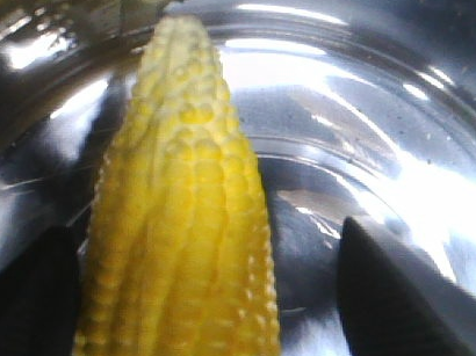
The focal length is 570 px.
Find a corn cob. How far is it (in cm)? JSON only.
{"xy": [178, 336], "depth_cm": 9.8}
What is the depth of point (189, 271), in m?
0.100
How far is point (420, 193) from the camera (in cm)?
14.4
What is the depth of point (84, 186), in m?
0.139
